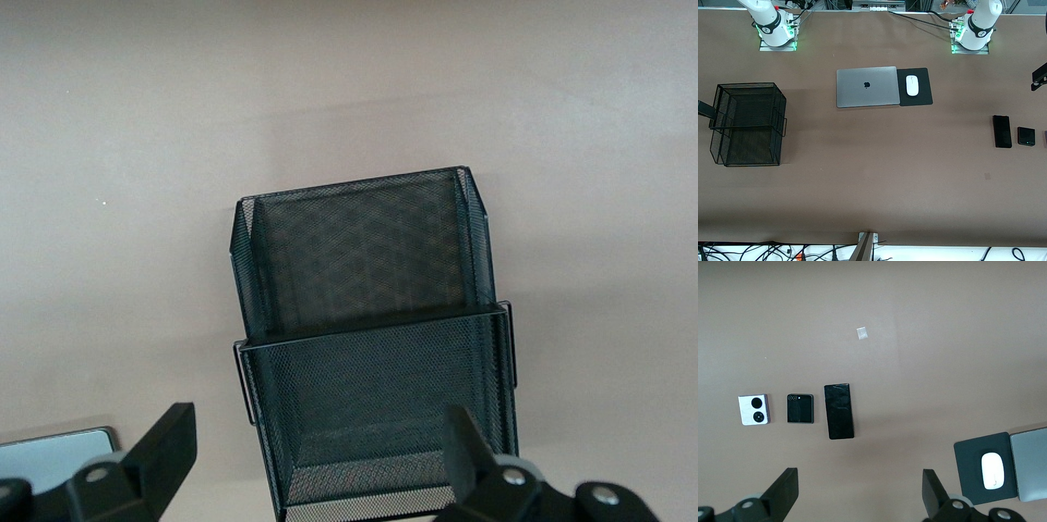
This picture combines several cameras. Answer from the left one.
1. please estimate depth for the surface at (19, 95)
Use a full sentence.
Measured from the camera, the surface at (19, 95) is 494 mm away.
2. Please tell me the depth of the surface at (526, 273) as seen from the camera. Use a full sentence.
Measured from the camera, the surface at (526, 273) is 526 mm away.
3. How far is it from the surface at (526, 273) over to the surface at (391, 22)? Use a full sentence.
The Euclidean distance from the surface at (526, 273) to the surface at (391, 22) measures 340 mm.
